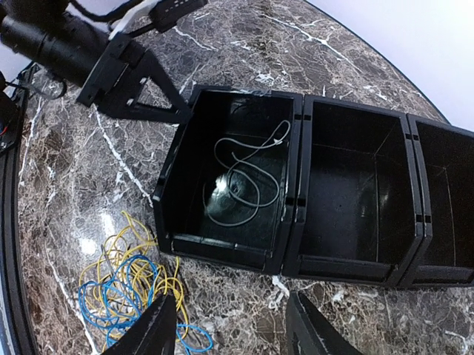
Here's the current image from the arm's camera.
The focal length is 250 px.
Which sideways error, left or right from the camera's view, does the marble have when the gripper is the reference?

Left.

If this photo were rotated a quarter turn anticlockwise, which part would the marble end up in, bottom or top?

Bottom.

